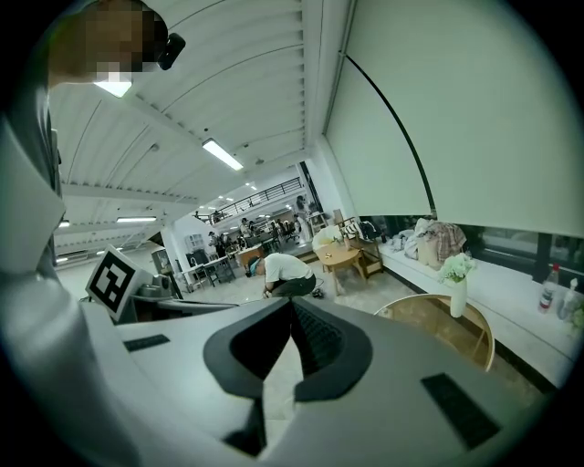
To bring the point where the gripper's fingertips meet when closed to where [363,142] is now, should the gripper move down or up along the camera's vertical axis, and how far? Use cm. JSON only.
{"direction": "up", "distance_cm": 117.2}

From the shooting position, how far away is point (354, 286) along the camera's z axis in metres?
1.705

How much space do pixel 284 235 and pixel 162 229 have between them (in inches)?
183.37

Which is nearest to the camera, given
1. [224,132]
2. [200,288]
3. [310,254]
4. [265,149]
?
[224,132]

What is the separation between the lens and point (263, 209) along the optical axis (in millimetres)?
4558

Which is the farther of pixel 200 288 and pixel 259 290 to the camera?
pixel 200 288

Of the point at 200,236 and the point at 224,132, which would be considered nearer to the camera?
the point at 224,132

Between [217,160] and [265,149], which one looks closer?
[217,160]

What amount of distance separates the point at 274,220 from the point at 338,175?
2.674 metres

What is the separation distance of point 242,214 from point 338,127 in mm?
3743

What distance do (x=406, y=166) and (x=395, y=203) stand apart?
47.9 cm

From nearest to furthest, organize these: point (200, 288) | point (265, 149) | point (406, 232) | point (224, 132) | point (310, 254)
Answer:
point (406, 232) → point (224, 132) → point (265, 149) → point (310, 254) → point (200, 288)

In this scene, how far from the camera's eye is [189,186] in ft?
9.892

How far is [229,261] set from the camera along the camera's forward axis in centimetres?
419.6

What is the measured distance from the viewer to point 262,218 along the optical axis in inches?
181.84

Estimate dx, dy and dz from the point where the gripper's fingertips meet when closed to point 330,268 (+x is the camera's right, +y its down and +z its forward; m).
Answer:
(0.516, 0.425, 1.579)

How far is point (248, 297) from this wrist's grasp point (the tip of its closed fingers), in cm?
291.3

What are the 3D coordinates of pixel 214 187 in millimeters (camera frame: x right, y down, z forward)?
(-2302, -1329, 3765)

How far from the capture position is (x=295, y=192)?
457.5 cm

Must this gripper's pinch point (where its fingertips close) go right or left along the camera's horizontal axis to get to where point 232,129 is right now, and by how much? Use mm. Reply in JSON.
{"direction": "left", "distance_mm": 990}

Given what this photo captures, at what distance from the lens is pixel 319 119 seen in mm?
2040

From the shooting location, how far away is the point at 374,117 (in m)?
1.037

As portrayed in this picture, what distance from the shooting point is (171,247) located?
166.05 inches

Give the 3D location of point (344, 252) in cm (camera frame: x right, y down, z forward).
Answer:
(74.3, 29.1, 182.5)

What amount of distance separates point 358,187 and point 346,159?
21.27 inches

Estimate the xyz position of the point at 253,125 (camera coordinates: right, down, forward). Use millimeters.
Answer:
(-663, -1867, 2032)

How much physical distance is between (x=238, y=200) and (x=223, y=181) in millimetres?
1086
